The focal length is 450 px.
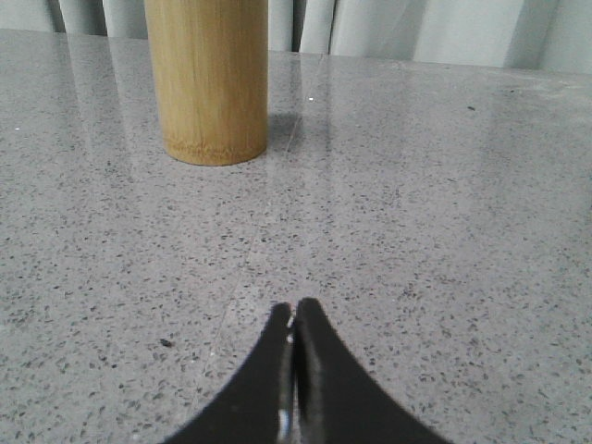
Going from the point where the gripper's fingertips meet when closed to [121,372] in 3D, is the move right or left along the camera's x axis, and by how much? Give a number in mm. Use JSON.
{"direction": "left", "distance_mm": 68}

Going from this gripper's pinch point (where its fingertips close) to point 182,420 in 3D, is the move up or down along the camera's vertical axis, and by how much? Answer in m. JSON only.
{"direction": "down", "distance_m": 0.040}

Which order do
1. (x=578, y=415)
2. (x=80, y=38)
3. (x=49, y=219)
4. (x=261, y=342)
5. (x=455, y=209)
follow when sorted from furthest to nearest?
(x=80, y=38)
(x=455, y=209)
(x=49, y=219)
(x=578, y=415)
(x=261, y=342)

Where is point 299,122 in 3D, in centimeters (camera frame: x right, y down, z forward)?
(0.5, -7.9, 40.6)

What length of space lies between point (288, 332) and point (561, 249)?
0.221 m

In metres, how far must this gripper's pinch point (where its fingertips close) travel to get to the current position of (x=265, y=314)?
0.088

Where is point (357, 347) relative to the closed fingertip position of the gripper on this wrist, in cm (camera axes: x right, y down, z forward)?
(2.4, 2.4, 7.3)

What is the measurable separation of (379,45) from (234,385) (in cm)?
62.9

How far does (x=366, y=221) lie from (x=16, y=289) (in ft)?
0.602

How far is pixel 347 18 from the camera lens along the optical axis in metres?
0.608

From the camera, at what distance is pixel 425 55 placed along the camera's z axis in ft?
2.135

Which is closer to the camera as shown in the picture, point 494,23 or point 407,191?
point 407,191

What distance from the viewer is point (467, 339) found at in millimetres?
196

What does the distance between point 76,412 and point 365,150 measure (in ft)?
0.882

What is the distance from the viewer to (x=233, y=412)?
6.9 centimetres

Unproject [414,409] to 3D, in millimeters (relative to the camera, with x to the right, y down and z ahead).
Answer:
(44, 72, 166)

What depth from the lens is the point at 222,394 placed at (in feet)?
0.246

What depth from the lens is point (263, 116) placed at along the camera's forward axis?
331 mm

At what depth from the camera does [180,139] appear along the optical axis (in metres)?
0.317

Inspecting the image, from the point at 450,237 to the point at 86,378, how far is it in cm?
19.6

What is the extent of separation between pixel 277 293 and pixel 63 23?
0.645 meters

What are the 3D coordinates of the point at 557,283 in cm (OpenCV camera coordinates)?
(13.3, 3.6, 23.1)

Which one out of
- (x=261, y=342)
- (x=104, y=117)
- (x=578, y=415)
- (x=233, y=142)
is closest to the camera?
(x=261, y=342)

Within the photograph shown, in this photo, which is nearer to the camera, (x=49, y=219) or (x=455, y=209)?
(x=49, y=219)

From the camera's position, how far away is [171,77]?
0.295 meters

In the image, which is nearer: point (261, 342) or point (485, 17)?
point (261, 342)

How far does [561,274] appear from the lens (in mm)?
237
